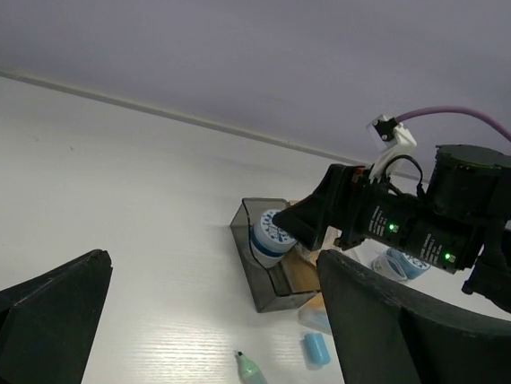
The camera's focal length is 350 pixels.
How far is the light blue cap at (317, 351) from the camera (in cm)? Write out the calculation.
True span ≈ 4.1 cm
Edge pixels: (311, 333), (321, 364)
Span in the image = sqrt((321 - 311)^2 + (364 - 333)^2) = 33 px
Distance = focal length * true span / span in the image = 350 * 4.1 / 33 = 43.5 cm
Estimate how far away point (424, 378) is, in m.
0.07
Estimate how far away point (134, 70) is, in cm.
64.7
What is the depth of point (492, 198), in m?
0.28
